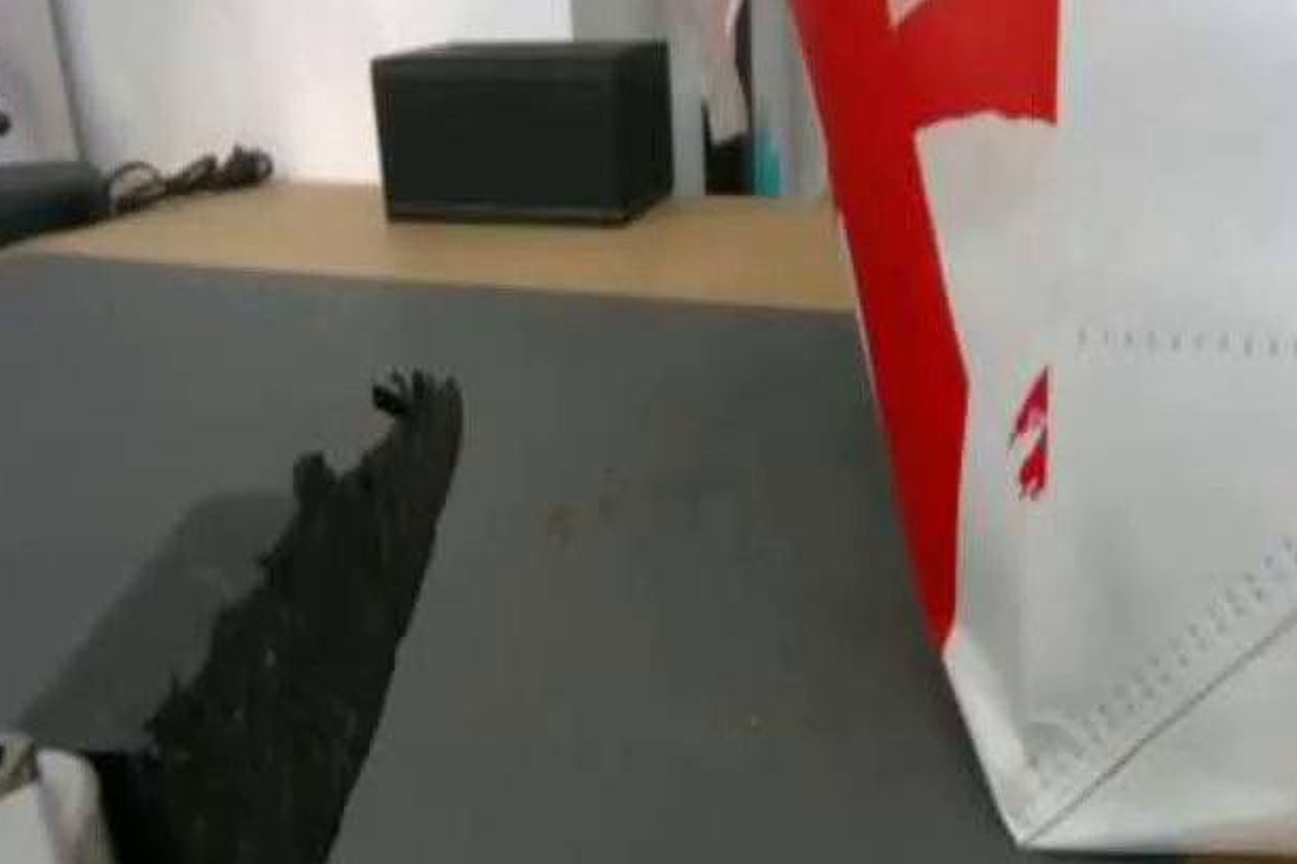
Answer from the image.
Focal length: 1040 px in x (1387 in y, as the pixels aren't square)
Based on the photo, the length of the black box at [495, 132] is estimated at 227 millimeters.
